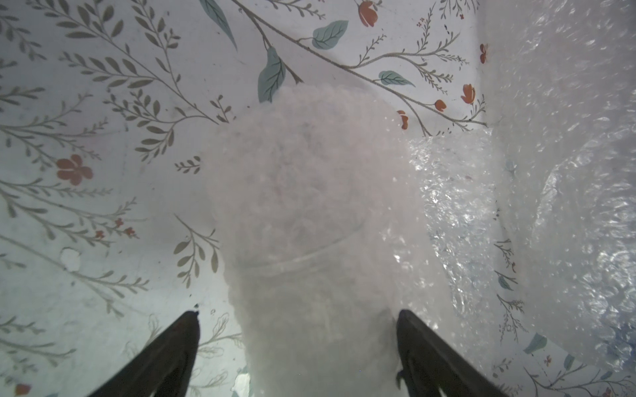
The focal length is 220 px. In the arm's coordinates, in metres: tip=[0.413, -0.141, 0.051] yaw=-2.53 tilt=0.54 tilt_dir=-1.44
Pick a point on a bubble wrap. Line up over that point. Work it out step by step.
Bubble wrap: at (559, 81)
Spot straight below the gripper: (284, 282)
Offset right in the image ≈ 0.169 m
Offset up in the image ≈ 0.117 m
Image right, in the arm's axes = (cos(yaw), sin(yaw)) = (cos(-2.53), sin(-2.53)) = (-0.819, -0.574)
Image up, in the arm's axes = (-sin(yaw), cos(yaw)) = (0.574, -0.819)
Move = offset right × image right + offset up × image up = 0.169 × (-0.819, -0.574) + 0.117 × (0.574, -0.819) = (-0.071, -0.193) m
New position = tip + move = (0.413, -0.141) + (-0.071, -0.193) = (0.342, -0.334) m
Distance to move = √((-0.071)² + (-0.193)²) = 0.206 m
Lined up before moving (within 0.02 m)? 0.206 ≥ 0.02, so no
